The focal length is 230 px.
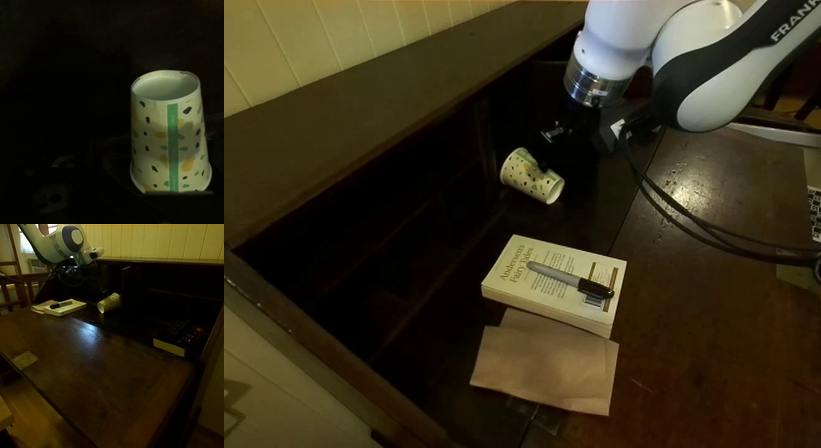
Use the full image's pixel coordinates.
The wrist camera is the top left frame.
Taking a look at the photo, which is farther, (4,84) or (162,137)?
(4,84)

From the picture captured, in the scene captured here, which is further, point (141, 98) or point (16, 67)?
point (16, 67)

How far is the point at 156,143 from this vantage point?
0.210 m

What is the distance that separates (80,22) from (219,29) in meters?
0.120

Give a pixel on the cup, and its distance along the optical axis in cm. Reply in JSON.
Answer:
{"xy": [153, 140], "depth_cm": 21.0}

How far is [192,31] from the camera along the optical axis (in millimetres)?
200

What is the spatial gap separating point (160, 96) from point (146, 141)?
1.84 inches

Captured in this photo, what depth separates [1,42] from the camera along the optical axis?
0.709 feet

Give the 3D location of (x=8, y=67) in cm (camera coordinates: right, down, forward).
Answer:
(-10.7, -4.6, 23.6)

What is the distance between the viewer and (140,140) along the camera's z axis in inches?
8.67

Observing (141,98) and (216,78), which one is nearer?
(141,98)

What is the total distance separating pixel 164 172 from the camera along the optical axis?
0.226 metres

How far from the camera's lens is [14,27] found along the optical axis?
0.205 meters

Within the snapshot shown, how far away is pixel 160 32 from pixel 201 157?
0.414ft

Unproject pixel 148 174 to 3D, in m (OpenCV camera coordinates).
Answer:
(0.038, 0.065, 0.237)

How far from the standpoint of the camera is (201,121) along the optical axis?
0.677ft

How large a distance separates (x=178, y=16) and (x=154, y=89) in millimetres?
64

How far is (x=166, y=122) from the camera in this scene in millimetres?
194
